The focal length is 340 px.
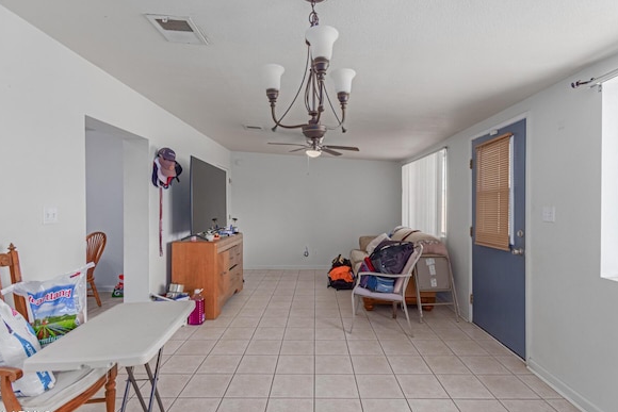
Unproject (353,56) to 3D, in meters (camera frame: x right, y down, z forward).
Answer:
(0.28, -0.94, 2.12)

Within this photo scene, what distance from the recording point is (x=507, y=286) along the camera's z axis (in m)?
3.07

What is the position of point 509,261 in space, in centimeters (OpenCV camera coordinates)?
(185, 51, 304)

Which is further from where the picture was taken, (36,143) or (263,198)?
(263,198)

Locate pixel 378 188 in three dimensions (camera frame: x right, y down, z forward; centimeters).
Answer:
(143, -35, 683)

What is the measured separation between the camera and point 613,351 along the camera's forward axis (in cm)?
195

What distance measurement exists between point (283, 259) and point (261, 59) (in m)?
4.89

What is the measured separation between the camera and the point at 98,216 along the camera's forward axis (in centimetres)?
513

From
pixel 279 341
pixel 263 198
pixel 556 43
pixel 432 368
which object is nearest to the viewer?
pixel 556 43

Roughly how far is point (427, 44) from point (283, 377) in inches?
98.1

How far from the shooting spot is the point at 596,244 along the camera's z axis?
2092 millimetres

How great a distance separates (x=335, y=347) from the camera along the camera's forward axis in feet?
10.2

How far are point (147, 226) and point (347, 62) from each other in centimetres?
248

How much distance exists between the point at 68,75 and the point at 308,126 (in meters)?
1.62

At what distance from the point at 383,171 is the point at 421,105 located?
3.78 meters

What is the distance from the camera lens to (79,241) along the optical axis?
2.34 meters

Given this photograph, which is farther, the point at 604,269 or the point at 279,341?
the point at 279,341

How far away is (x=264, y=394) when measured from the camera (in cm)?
233

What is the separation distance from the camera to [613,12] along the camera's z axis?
1.55 metres

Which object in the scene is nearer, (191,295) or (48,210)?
(48,210)

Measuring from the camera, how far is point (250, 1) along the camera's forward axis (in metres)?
1.57

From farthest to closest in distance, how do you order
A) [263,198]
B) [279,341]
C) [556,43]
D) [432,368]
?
[263,198]
[279,341]
[432,368]
[556,43]

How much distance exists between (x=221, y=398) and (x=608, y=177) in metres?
2.90
